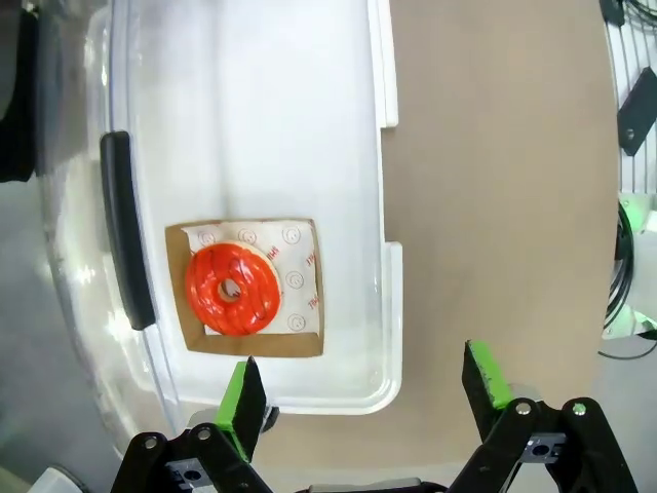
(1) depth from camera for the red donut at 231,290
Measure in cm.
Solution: About 33.3 cm
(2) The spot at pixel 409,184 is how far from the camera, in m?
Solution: About 0.328 m
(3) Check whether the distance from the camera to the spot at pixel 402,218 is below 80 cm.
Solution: Yes
